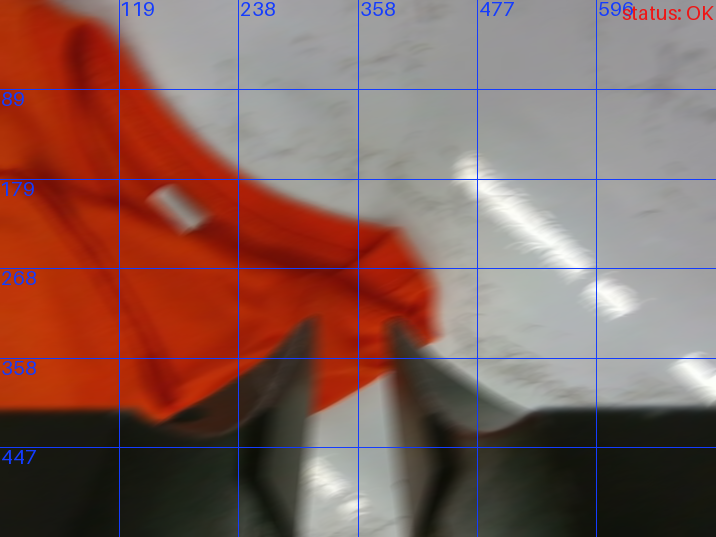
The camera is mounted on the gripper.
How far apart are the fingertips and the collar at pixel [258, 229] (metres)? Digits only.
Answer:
0.093
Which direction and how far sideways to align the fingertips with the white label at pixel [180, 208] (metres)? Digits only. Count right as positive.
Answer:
-0.085
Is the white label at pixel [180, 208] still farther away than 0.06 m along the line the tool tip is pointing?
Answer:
Yes.
